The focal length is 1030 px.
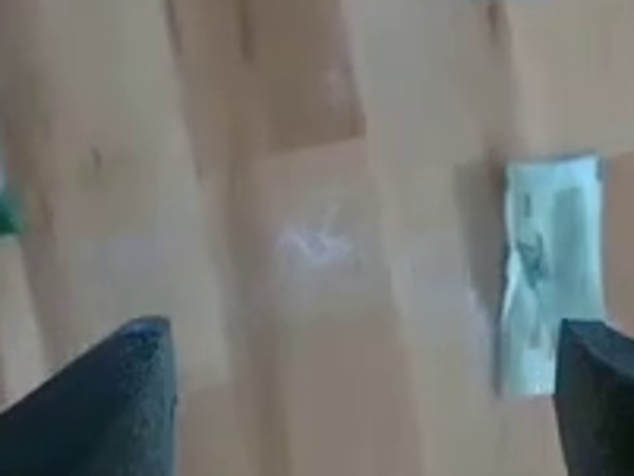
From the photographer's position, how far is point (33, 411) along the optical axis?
8.3 centimetres

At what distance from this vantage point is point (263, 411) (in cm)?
25.6

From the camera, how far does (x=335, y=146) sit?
0.834 ft

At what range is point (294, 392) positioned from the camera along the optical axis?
10.15 inches

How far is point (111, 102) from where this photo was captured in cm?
23.8

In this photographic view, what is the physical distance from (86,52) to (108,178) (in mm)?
30

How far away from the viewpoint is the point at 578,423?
0.101 meters

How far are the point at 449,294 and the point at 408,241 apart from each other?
0.059 feet

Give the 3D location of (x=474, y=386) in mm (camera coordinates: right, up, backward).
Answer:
(41, -38, -271)

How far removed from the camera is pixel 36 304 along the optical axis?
23.8 centimetres

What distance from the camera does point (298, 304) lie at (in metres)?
0.256

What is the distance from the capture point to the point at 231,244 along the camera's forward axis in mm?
250

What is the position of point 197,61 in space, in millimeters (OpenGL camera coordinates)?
(-29, 42, -242)

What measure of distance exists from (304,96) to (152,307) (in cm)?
6.3

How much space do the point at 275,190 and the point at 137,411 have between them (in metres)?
0.166

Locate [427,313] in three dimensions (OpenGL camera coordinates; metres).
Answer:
(0.028, -0.019, -0.265)
